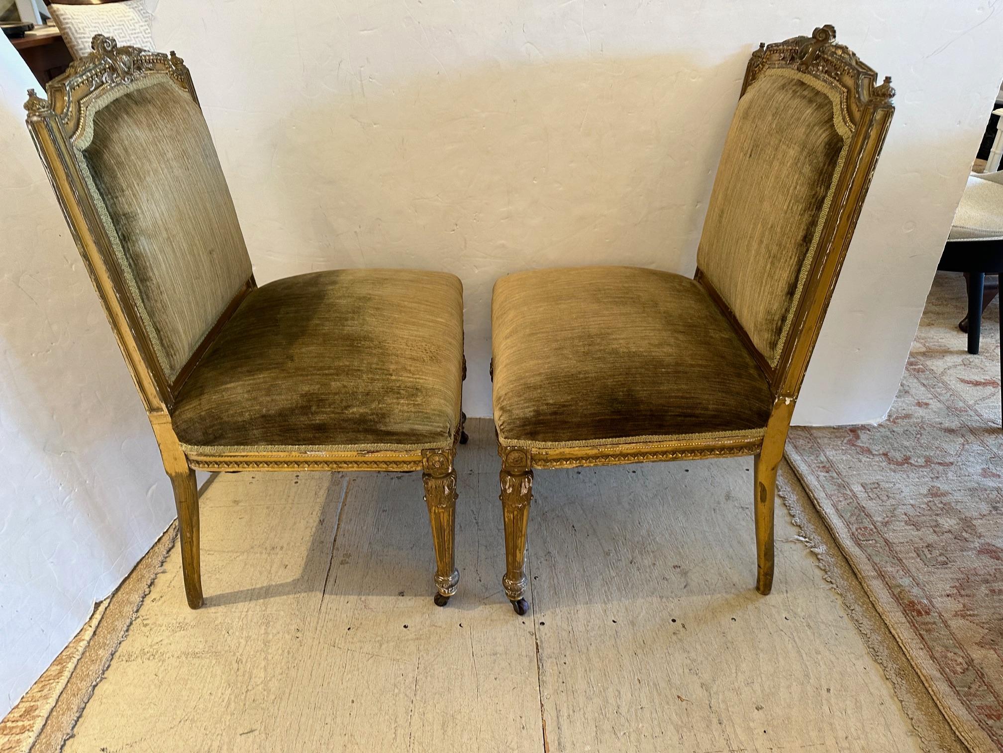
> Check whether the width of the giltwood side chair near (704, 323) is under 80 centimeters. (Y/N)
Y
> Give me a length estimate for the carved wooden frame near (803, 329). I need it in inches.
Approximately 38.5 inches.
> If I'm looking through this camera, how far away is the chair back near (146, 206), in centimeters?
I'd estimate 117.5 centimeters.
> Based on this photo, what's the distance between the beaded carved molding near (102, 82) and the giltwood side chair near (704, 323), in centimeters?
They're about 98.2 centimeters apart.
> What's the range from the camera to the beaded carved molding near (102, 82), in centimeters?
Its depth is about 116.0 centimeters.
